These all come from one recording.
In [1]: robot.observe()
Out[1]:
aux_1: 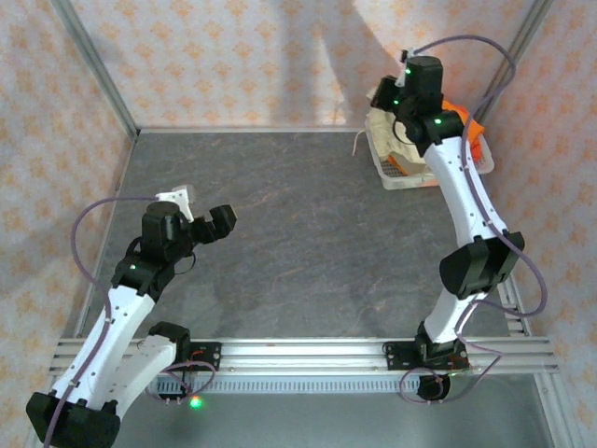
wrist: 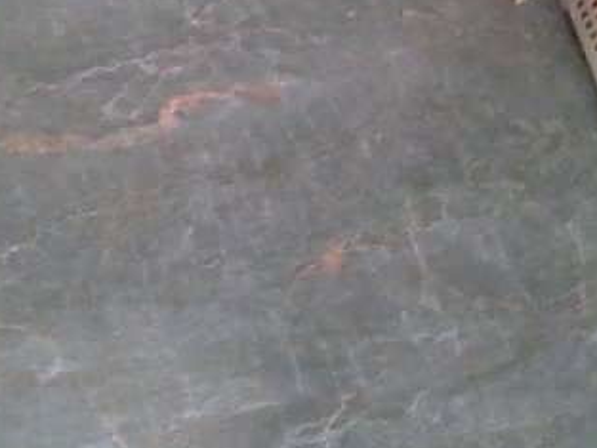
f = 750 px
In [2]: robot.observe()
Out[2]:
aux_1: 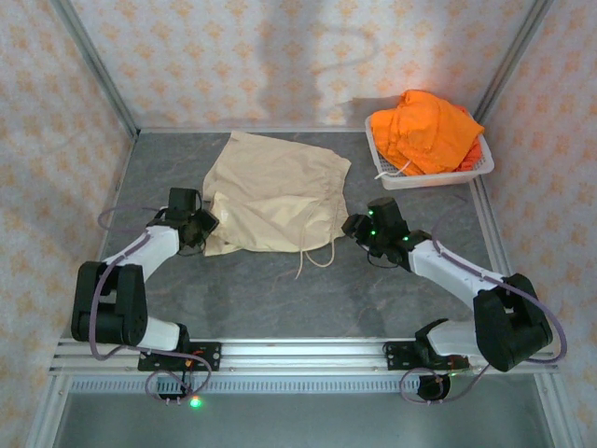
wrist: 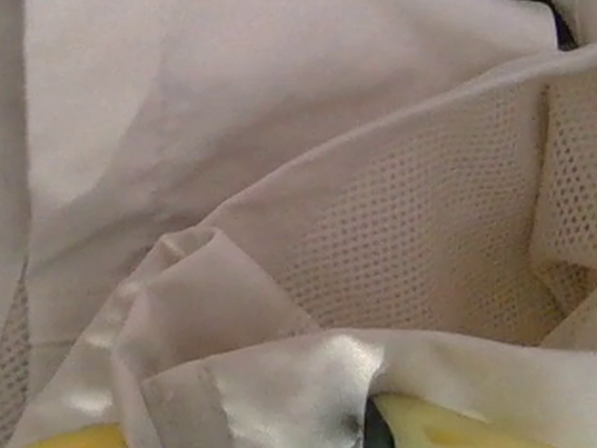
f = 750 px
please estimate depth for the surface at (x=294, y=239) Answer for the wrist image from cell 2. Roughly 0.116 m.
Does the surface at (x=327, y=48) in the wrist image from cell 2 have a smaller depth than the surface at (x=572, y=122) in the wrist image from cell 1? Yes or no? Yes.
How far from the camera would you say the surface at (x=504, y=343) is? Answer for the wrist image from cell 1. Roughly 0.445 m.
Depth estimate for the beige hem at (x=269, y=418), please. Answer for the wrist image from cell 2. Roughly 0.092 m.
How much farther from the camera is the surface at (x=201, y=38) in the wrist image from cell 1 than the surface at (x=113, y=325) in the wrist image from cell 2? 0.299 m.
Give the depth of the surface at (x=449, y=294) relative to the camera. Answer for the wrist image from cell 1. Roughly 0.435 m.
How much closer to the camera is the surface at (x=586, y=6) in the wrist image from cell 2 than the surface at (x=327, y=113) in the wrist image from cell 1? 0.285 m.
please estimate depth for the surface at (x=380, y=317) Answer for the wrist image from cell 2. Roughly 0.123 m.
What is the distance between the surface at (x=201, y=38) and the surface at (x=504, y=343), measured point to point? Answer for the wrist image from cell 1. Roughly 0.244 m.
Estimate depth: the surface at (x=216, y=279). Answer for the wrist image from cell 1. Roughly 0.356 m.
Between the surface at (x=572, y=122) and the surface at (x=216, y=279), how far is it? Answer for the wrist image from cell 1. Roughly 0.344 m.
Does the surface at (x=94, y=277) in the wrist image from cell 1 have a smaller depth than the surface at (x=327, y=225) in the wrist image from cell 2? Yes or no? No.
